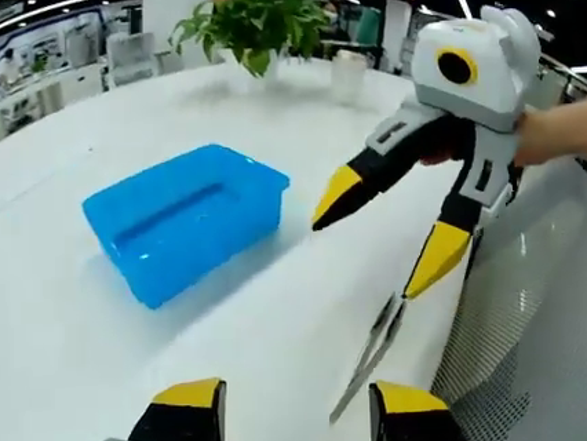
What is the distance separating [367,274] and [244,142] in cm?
31.0

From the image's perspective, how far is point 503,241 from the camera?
26.8 centimetres

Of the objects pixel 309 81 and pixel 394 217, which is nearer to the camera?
pixel 394 217

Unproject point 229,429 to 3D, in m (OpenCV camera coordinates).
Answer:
(-0.040, 0.127, 0.141)

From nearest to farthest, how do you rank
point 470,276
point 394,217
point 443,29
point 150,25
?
point 443,29 → point 470,276 → point 394,217 → point 150,25

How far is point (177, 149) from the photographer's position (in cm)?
43.1

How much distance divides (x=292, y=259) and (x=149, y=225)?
153 mm

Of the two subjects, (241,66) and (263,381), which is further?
(241,66)

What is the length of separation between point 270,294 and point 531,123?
0.26 m

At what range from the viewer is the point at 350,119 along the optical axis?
0.62 meters

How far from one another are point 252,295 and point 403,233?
0.18 meters

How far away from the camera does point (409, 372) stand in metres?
0.18

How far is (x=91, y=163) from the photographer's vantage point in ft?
1.28

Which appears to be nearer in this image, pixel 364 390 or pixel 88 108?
pixel 364 390

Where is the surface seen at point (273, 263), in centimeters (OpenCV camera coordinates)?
(-1.8, 3.9, 25.7)

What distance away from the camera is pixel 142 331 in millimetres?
188

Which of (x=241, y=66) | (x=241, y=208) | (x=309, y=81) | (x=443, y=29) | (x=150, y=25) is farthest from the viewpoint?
(x=150, y=25)

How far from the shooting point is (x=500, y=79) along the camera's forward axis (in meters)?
0.12

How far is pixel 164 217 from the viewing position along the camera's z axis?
0.29 meters

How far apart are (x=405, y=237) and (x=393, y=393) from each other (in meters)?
0.24

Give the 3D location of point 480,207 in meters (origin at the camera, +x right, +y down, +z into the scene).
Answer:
(0.108, -0.009, 0.143)

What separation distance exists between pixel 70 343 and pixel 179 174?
202mm

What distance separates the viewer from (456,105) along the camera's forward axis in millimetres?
166
